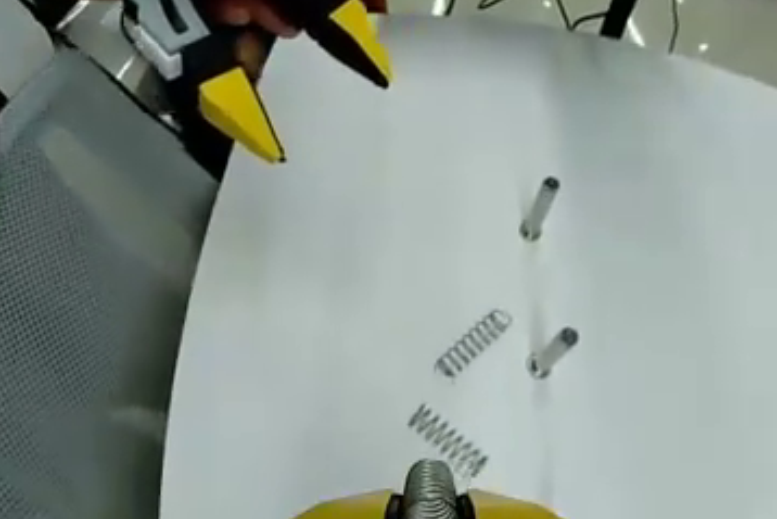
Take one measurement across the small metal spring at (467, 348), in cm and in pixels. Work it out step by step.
Physical span: about 5.7 cm
Opposite edges: (442, 372), (505, 313)
Span in pixels = sqrt((505 - 442)^2 + (372 - 313)^2) = 86 px
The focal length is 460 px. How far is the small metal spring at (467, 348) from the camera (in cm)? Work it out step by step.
Depth = focal length * physical span / span in pixels = 460 * 5.7 / 86 = 30.5 cm
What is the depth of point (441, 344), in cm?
28.7
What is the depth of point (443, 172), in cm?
34.4
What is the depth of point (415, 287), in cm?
30.2
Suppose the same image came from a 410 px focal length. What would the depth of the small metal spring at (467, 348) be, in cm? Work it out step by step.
Depth = focal length * physical span / span in pixels = 410 * 5.7 / 86 = 27.2 cm
